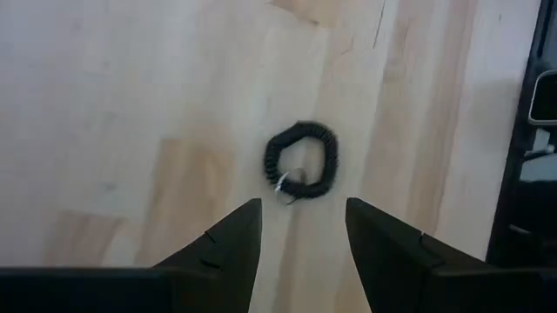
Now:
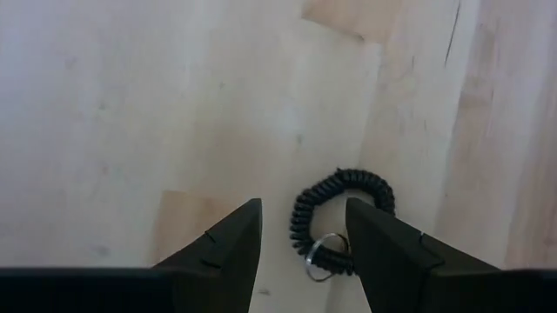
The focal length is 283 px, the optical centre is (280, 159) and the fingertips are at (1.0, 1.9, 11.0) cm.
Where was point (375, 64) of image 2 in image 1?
[325, 44]
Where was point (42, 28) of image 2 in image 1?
out of view
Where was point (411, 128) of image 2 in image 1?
[349, 92]
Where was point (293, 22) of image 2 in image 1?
[264, 8]
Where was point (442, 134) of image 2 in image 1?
[371, 98]
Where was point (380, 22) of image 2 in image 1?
[329, 12]
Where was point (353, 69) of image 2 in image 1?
[309, 47]
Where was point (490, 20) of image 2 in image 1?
[405, 16]
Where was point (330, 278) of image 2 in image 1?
[294, 201]
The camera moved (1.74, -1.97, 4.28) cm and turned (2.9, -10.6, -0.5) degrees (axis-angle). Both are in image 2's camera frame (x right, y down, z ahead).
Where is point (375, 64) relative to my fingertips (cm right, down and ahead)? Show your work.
Same point in image 1: (325, 44)
Lens distortion: small
Corrected for the turn = (325, 44) rotated by (-2.9, 10.6, 0.5) degrees = (381, 56)
Shift in y = 56 − 64 = -8 px, too small to triangulate
Depth ≈ 13.8 cm
Right of the camera = (x − centre x) × depth ÷ focal length = (375 − 280) × 13.8 ÷ 283 = 4.6 cm
Down from the camera = (y − centre y) × depth ÷ focal length = (64 − 159) × 13.8 ÷ 283 = -4.6 cm
Offset = (right, down, depth) − fingertips = (4.6, -4.6, 13.8) − (1.0, 1.9, 11.0) = (3.6, -6.5, 2.8) cm
Between the fingers? no
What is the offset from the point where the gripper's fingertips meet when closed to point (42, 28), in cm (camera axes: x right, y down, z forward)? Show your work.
Same point in image 1: out of view, so can't triangulate
Depth ≈ 12.0 cm
Right of the camera ≈ -10.3 cm
Down from the camera ≈ -5.6 cm
Offset = (right, down, depth) − fingertips = (-10.3, -5.6, 12.0) − (1.0, 1.9, 11.0) = (-11.3, -7.5, 1.0) cm
Between the fingers? no
